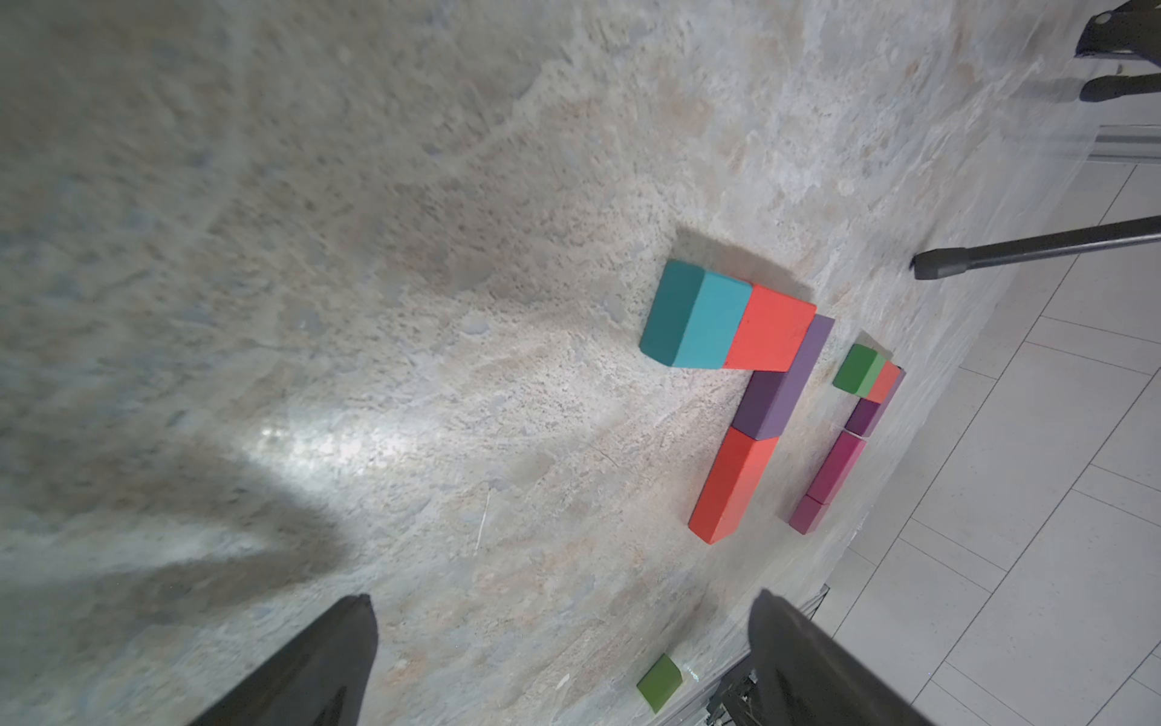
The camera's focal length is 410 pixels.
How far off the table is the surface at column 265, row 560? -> Approx. 0.000 m.
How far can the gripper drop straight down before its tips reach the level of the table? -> Approx. 0.039 m.
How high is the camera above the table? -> Approx. 0.084 m.
